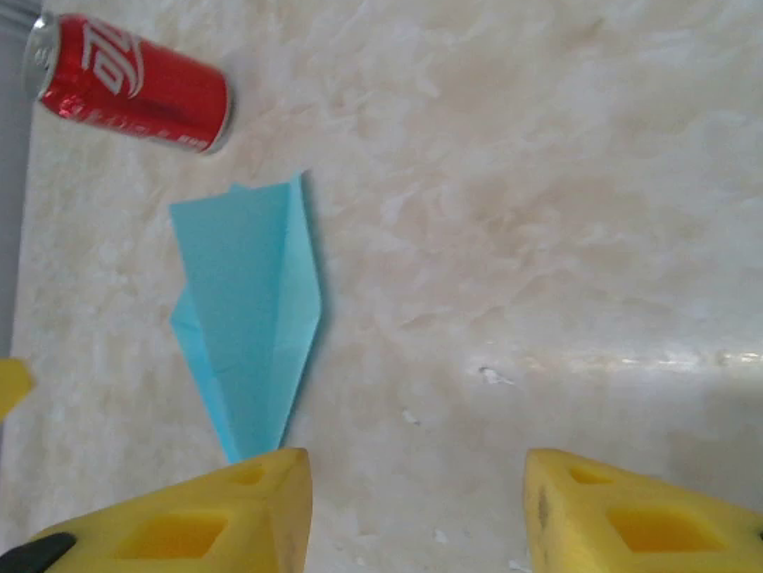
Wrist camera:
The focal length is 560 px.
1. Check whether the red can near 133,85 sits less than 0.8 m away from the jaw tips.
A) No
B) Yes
B
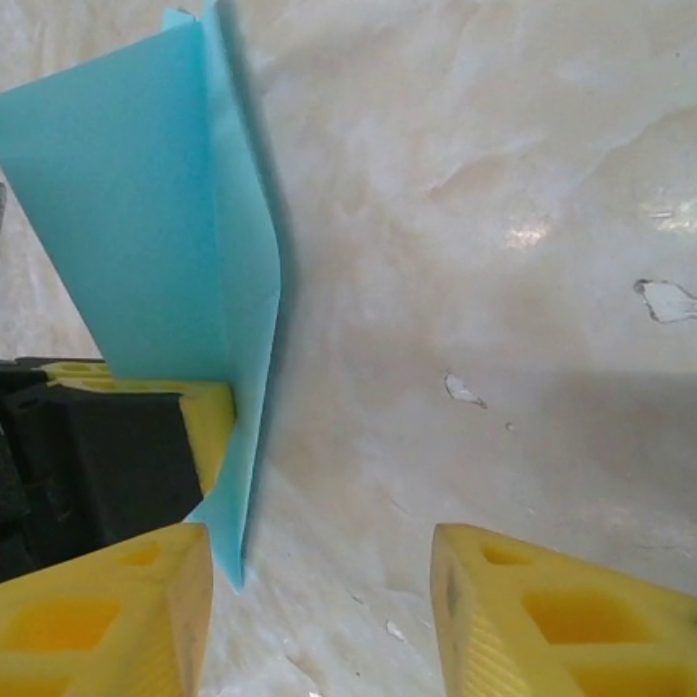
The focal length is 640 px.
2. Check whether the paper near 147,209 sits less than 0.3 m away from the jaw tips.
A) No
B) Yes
B
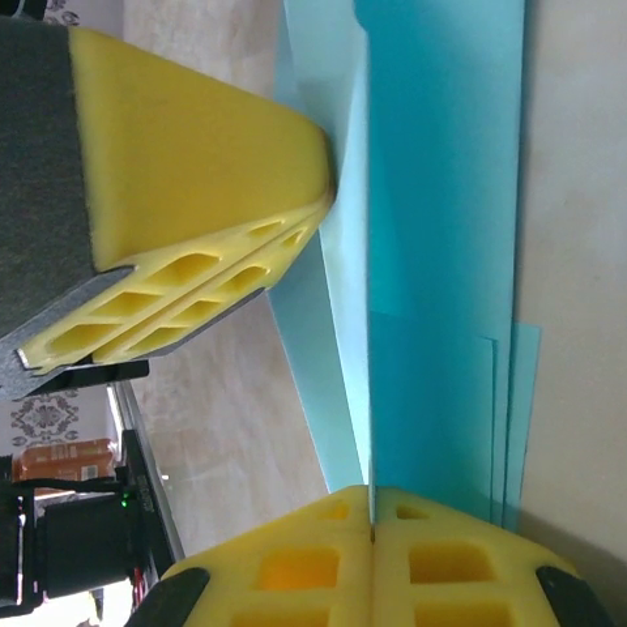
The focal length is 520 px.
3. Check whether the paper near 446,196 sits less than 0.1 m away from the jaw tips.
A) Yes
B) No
A
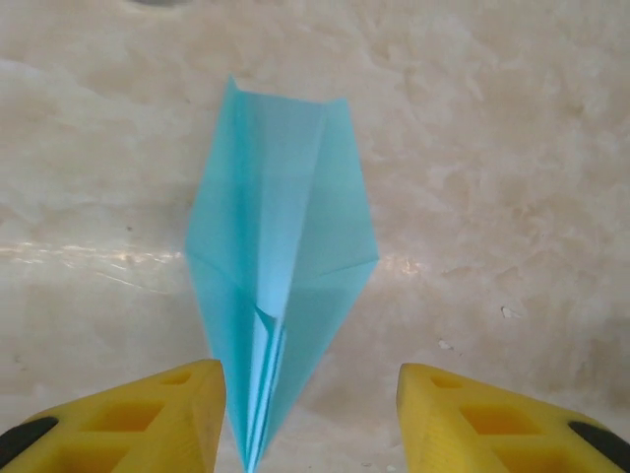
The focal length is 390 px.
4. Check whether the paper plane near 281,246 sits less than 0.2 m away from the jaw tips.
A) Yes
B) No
A
